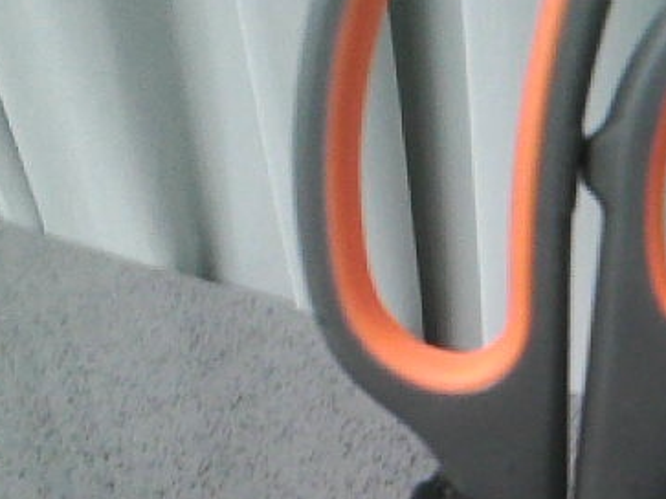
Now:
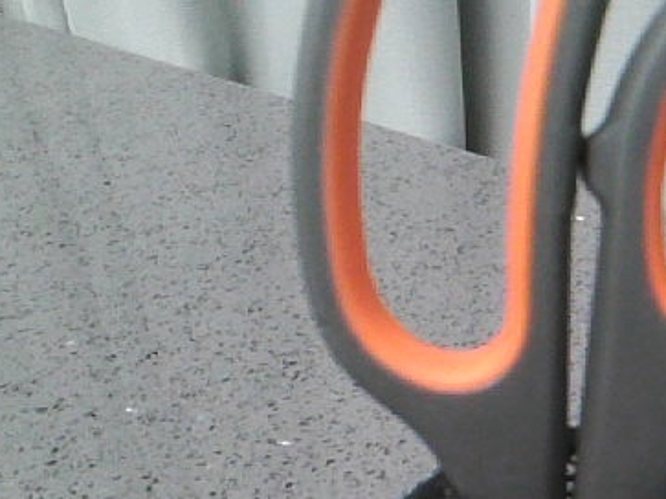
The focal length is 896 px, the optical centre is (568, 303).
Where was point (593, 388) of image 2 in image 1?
on the gripper
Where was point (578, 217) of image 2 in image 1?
hidden
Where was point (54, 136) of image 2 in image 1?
[20, 350]
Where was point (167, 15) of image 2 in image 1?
[137, 217]
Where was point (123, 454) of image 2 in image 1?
out of view
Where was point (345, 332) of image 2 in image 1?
moved
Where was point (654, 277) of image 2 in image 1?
moved
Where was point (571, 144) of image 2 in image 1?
on the gripper
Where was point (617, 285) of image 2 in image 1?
moved
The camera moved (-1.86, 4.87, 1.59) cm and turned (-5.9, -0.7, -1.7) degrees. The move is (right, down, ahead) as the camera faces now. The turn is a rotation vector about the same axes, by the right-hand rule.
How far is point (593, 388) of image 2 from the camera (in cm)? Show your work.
Match in image 1: it moves with the camera, so can't triangulate
Depth ≈ 9.9 cm
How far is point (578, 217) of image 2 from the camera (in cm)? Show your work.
Match in image 1: hidden, so can't triangulate
Depth ≈ 41.4 cm
